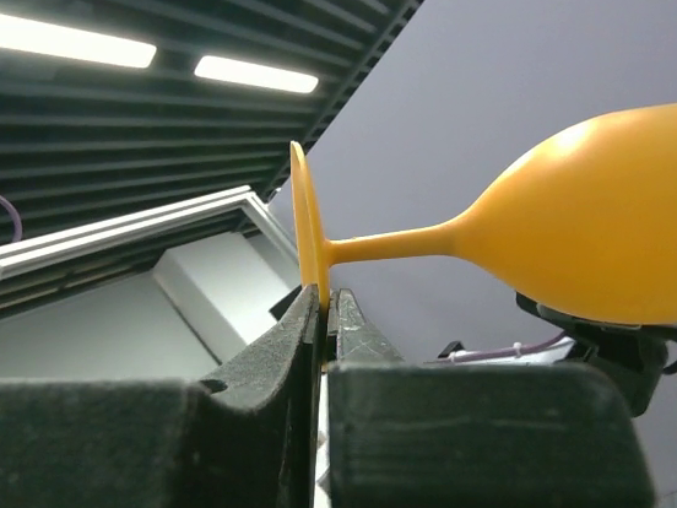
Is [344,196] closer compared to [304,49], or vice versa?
[344,196]

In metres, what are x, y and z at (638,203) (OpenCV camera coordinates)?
(0.082, -0.014, 0.129)

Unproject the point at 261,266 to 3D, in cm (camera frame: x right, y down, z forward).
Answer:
(-64.1, 10.5, 406.9)

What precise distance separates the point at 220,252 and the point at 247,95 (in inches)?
51.54

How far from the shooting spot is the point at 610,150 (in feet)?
0.450

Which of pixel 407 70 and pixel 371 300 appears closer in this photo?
pixel 407 70

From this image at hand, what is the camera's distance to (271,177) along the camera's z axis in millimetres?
4481

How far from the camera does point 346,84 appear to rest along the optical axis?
12.795ft

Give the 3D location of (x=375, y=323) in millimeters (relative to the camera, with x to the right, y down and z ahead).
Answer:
(78, 143, 1004)

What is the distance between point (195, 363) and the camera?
3484 millimetres

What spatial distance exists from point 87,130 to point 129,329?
1426 millimetres

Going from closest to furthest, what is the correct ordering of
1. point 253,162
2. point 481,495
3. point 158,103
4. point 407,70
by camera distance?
point 481,495
point 407,70
point 158,103
point 253,162

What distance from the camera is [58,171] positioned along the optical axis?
270.8 cm

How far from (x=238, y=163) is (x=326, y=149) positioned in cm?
323.6

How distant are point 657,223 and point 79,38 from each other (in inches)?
80.87

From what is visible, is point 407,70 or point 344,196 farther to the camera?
point 344,196

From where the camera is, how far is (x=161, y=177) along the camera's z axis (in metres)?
3.419

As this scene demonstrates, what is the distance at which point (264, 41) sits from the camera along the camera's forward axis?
286.5 centimetres

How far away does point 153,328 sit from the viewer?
3530 mm

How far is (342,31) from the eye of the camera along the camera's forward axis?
3.338 m

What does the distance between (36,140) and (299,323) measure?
2.906 m

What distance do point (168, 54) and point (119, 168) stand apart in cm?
85.1

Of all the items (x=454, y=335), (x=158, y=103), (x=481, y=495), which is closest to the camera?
(x=481, y=495)
